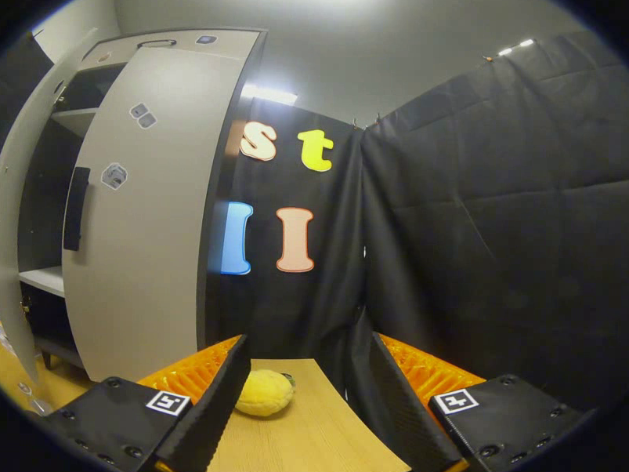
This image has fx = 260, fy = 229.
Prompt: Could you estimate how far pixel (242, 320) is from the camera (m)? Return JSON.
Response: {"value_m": 0.959}

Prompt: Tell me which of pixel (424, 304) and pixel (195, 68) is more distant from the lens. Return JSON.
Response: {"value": "pixel (424, 304)"}

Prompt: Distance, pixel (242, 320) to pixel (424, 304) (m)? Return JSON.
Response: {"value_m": 0.718}

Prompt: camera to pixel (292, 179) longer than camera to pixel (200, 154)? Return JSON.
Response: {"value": true}

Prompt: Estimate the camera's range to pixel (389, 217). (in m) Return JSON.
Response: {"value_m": 1.012}

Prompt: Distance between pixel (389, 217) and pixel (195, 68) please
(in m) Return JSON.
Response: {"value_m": 0.913}

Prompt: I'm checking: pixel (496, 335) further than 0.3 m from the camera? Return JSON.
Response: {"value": true}

